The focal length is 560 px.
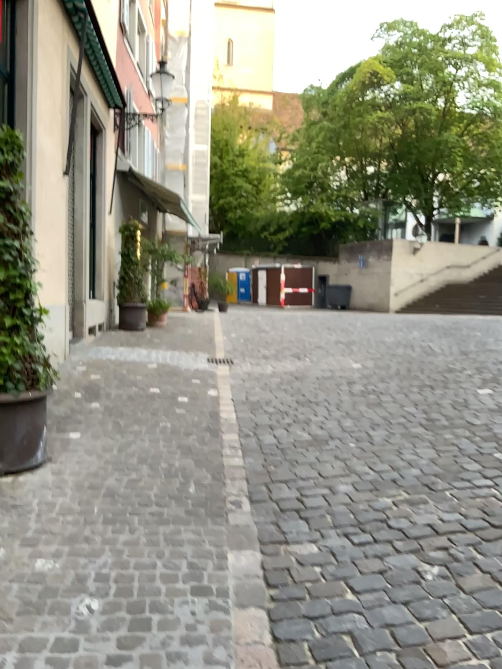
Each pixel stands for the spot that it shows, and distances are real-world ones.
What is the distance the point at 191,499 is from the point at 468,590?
159 cm

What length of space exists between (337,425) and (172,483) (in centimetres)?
186

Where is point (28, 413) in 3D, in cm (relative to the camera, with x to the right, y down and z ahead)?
(-143, 52, 361)

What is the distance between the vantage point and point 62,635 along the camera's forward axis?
2.10m

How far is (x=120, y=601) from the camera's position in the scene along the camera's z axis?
7.58 ft

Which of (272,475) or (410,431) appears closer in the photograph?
(272,475)

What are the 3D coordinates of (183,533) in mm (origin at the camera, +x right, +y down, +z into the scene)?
(-357, 1037, 2906)

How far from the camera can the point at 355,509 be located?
326 centimetres

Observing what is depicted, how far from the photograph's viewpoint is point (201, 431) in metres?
4.62

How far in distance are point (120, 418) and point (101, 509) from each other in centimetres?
174

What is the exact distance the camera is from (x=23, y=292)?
3650 millimetres

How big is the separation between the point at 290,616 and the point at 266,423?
8.86 feet

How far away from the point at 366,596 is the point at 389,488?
121cm

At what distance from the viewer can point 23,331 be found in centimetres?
364

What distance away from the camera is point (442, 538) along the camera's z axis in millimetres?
2887

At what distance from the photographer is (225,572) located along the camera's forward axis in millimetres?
2582

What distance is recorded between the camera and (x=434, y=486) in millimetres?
3568

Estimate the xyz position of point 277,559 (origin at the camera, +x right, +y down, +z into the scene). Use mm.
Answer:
(121, 1095, 2715)

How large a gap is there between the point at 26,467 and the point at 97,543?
112 cm
